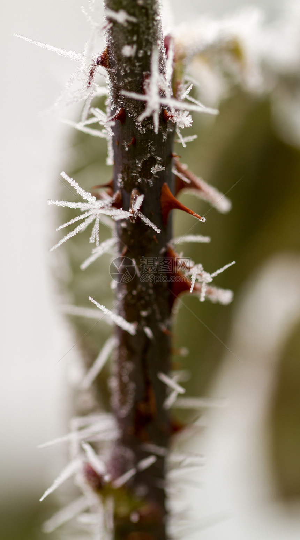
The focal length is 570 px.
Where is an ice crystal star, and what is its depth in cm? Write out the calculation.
Position in the image: (96, 214)
Endpoints: (49, 203), (160, 229)
Apparent span = √((160 − 49)² + (229 − 203)²) = 114 px
Real span ≈ 1.4 cm
Distance = focal length × real span / apparent span = 570 × 1.4 / 114 = 7.0 cm
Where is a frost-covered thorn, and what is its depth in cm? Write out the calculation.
Position in the image: (199, 188)
Endpoints: (174, 169), (230, 209)
Apparent span = √((230 − 174)² + (209 − 169)²) = 69 px
Real span ≈ 1.0 cm
Distance = focal length × real span / apparent span = 570 × 1.0 / 69 = 8.3 cm
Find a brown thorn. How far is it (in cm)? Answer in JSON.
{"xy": [173, 205], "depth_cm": 7.2}
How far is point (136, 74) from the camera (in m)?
0.064
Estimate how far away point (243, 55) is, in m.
0.108
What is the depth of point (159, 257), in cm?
7.6
